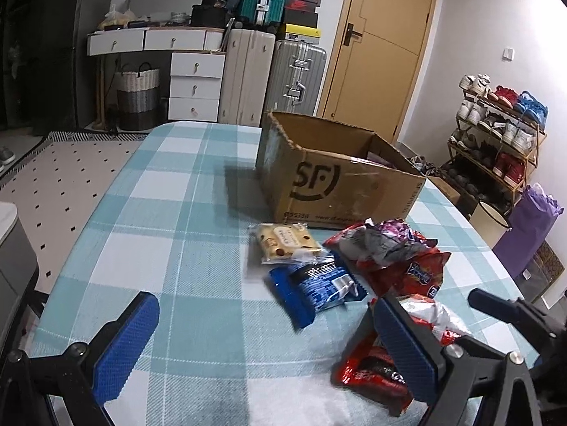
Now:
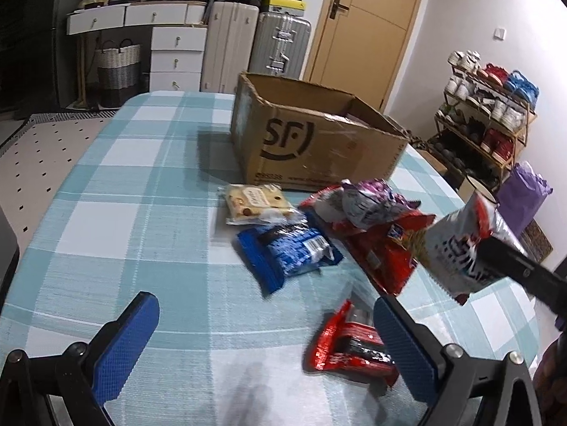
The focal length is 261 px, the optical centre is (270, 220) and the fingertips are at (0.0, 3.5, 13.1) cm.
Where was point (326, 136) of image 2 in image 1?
[351, 178]
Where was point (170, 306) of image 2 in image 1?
[208, 338]
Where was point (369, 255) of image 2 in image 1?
[389, 290]
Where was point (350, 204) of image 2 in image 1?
[373, 243]
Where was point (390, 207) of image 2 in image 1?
[410, 245]
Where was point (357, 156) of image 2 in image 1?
[379, 195]
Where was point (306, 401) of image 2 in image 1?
[332, 422]
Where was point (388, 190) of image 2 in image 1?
[408, 230]
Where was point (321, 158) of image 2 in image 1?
[345, 198]
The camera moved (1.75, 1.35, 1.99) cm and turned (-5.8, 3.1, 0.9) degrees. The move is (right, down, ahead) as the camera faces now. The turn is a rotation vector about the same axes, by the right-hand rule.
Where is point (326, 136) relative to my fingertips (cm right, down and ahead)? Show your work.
Match in image 1: (351, 178)
Lens distortion: too large to triangulate
Estimated depth ≈ 30.3 cm
Right of the camera ≈ 6.8 cm
Down from the camera ≈ -10.3 cm
Offset = (right, down, depth) - fingertips = (6.8, -10.3, 30.3) - (0.0, 3.5, 13.1) = (6.8, -13.8, 17.2) cm
Between the fingers? no
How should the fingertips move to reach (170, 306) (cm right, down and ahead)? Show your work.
Match in image 1: (208, 338)
Lens distortion: too large to triangulate
Estimated depth ≈ 19.7 cm
Right of the camera ≈ -8.3 cm
Down from the camera ≈ 7.1 cm
Offset = (right, down, depth) - fingertips = (-8.3, 7.1, 19.7) - (0.0, 3.5, 13.1) = (-8.3, 3.6, 6.6) cm
Between the fingers? no
